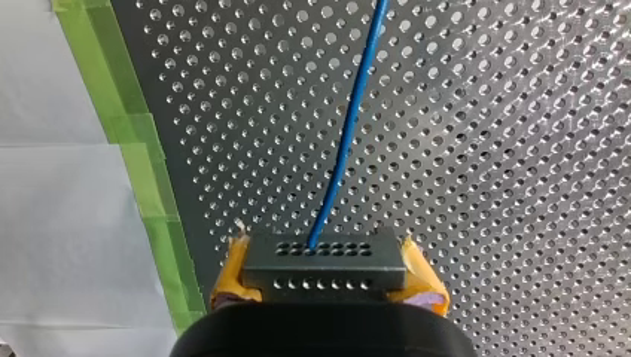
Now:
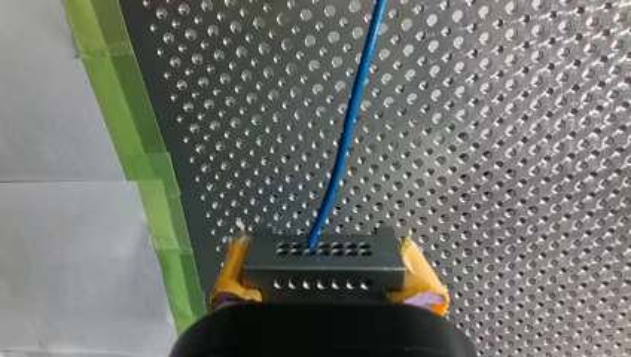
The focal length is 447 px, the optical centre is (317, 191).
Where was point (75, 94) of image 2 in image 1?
[49, 50]
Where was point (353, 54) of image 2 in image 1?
[345, 2]
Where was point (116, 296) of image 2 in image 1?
[102, 267]
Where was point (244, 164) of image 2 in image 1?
[232, 125]
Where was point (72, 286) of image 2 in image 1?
[56, 256]
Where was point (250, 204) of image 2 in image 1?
[239, 168]
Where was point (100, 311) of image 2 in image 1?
[86, 282]
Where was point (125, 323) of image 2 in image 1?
[113, 294]
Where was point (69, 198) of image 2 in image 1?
[48, 163]
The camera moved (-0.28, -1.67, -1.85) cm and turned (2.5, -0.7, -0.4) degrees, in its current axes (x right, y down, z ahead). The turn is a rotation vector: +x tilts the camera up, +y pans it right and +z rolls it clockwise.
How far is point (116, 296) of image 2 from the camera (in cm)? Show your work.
Same point in image 1: (102, 267)
Lens distortion: small
With the camera's turn undone = (102, 267) rotated by (-2.5, 0.7, 0.4) degrees = (106, 285)
Disparity in y = 285 - 296 = -11 px
Pixels from centre = 285 - 191 = 94 px
Depth = (focal length * move down - pixels from centre * move ahead) / disparity = (447 * (-1.67) - 94 * (-1.85)) / (-11) = (-746.49 - (-173.9)) / (-11) = -572.59 / (-11) = 52.1 cm
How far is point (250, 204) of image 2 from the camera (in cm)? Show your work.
Same point in image 1: (239, 168)
Lens distortion: small
With the camera's turn undone = (239, 168) rotated by (-2.5, 0.7, 0.4) degrees = (245, 187)
Disparity in y = 187 - 204 = -17 px
Pixels from centre = 187 - 191 = -4 px
Depth = (focal length * move down - pixels from centre * move ahead) / disparity = (447 * (-1.67) - (-4) * (-1.85)) / (-17) = (-746.49 - 7.4) / (-17) = -753.89 / (-17) = 44.3 cm
